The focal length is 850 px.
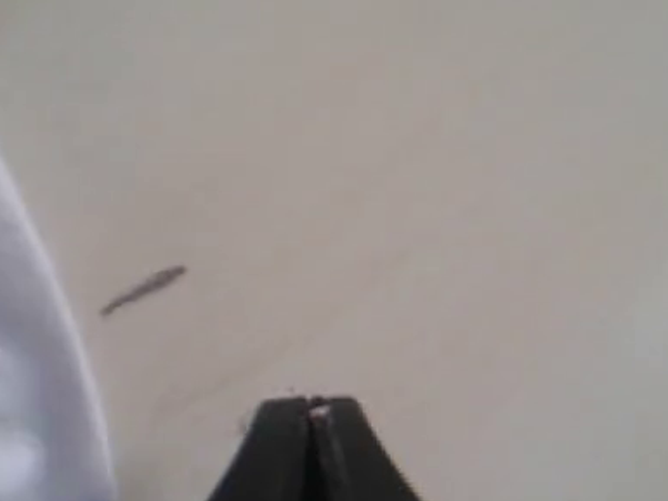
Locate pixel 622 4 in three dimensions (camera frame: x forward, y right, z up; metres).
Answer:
(0.160, 0.053, 0.045)

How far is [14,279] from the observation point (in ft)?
0.409

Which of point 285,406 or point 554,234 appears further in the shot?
point 554,234

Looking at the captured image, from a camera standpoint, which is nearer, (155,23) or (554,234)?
(155,23)

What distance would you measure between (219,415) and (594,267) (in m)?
0.083

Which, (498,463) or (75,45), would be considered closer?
(75,45)

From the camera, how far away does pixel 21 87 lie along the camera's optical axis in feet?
0.384

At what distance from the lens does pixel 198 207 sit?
0.440 feet

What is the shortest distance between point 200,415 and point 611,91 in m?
0.098

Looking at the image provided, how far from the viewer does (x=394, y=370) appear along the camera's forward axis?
0.163 meters

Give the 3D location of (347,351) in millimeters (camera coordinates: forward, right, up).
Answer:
(157, 3, -18)

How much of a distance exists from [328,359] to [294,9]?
6.2 centimetres

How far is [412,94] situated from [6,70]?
2.59 inches

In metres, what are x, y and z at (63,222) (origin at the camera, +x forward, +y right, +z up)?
(0.125, -0.040, 0.004)

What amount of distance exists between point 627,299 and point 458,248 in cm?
4.6

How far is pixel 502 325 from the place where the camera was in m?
0.171

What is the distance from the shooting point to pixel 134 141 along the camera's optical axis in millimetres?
126

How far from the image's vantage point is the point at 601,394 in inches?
7.43

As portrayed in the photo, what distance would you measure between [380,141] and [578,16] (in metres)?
0.044

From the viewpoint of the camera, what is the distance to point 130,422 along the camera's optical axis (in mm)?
140

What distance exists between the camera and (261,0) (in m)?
0.129
